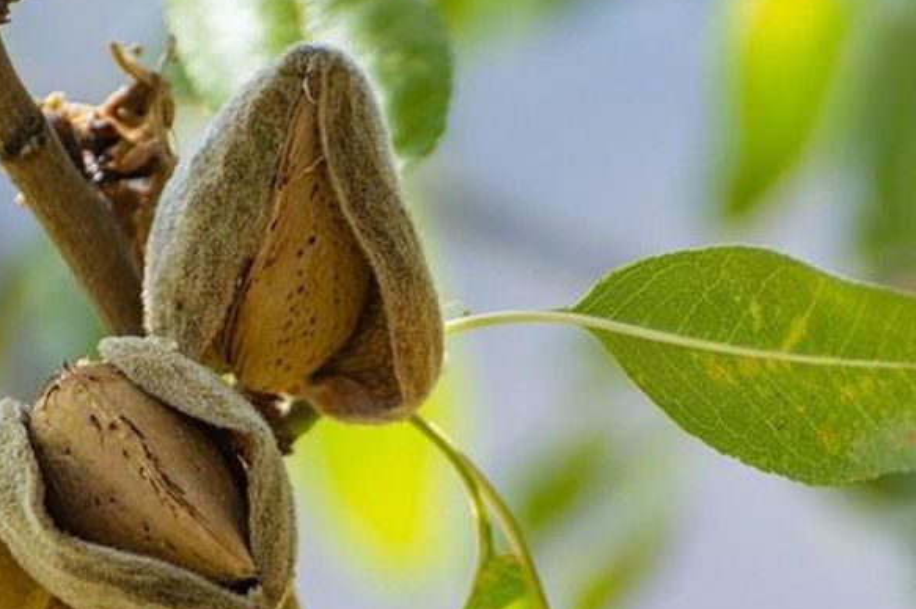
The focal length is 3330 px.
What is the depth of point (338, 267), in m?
0.35
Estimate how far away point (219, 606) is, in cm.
32.4
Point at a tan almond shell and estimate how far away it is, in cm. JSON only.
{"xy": [239, 223], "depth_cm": 34.5}
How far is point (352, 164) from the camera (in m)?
0.35
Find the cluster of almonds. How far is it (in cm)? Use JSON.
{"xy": [131, 468], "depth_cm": 32.7}
